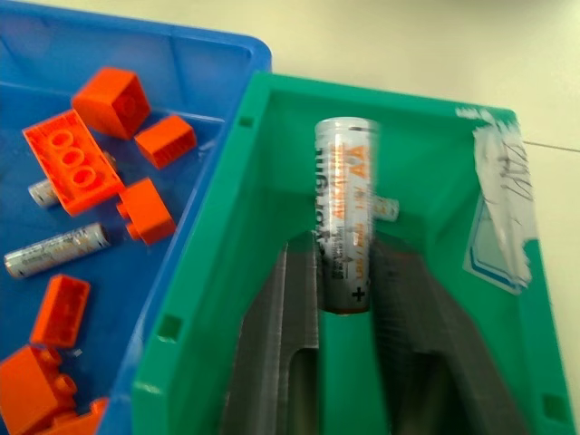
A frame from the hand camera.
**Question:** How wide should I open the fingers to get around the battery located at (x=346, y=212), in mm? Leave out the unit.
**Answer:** 14

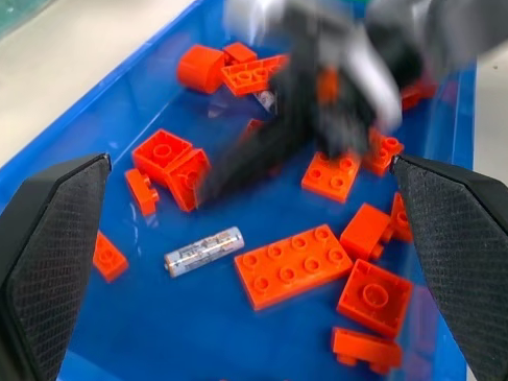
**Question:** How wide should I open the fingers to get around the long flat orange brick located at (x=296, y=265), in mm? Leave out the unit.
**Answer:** 30

